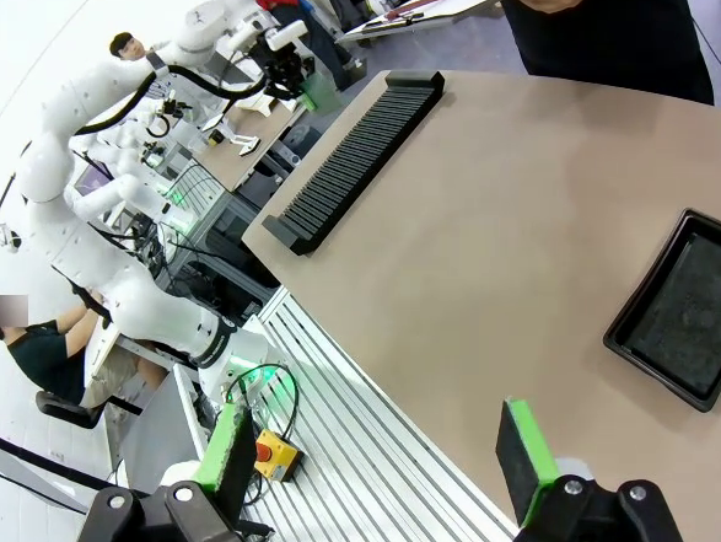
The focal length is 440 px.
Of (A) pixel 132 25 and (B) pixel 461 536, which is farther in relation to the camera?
(A) pixel 132 25

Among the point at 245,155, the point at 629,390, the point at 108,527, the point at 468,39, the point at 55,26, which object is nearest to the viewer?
the point at 108,527

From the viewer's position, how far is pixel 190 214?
6.354 ft

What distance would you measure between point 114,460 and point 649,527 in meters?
3.666

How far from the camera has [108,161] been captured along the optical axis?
2.389 metres

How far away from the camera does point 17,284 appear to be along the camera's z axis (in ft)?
10.824

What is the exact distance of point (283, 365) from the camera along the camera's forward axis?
3.199 feet

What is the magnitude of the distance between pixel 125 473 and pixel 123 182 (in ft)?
3.877

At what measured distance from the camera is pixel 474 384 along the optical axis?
50.1 centimetres

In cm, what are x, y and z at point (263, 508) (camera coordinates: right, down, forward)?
(-20.0, 48.5, 80.2)

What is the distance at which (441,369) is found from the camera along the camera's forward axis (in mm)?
542

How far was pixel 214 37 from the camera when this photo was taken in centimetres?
73.3

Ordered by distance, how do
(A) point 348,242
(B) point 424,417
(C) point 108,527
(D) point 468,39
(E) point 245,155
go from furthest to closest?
1. (D) point 468,39
2. (E) point 245,155
3. (A) point 348,242
4. (B) point 424,417
5. (C) point 108,527

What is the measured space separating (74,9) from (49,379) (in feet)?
11.662

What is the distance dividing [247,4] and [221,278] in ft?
6.067

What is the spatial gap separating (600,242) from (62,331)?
2721mm

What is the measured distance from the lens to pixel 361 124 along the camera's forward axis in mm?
982

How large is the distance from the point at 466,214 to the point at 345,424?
43.6 cm

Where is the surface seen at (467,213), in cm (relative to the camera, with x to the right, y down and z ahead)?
(16.2, -8.8, 65.7)

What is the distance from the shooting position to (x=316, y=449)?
0.797 metres

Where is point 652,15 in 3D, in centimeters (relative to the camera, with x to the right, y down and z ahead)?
(46.7, -41.5, 51.3)

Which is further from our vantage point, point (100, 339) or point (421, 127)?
point (100, 339)

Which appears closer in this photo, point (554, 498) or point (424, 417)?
point (554, 498)
